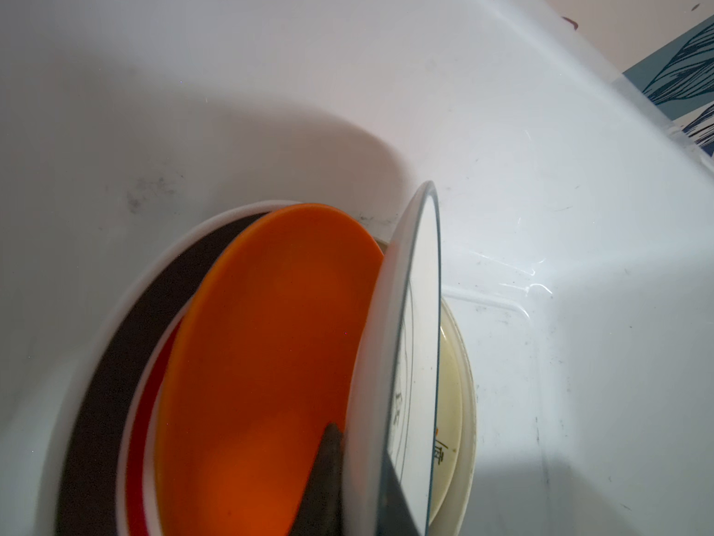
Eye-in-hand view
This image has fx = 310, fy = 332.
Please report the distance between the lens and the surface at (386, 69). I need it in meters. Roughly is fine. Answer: 0.11 m.
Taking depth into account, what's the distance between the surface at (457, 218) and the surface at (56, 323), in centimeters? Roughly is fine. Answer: 22 cm.
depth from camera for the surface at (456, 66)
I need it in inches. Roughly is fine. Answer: 4 in.
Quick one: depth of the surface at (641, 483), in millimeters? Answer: 243 mm.
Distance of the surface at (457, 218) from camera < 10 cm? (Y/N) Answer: N.
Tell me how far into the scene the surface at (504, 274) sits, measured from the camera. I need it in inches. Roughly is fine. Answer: 11 in.
